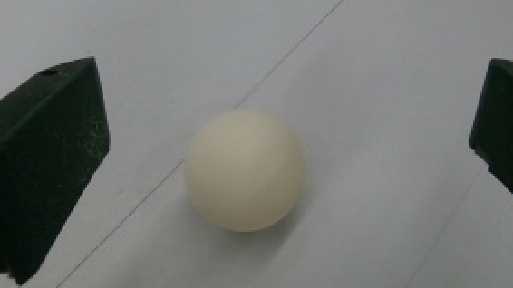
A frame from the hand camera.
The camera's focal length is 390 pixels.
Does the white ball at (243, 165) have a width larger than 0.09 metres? No.
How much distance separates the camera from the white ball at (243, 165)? About 4.6 inches.
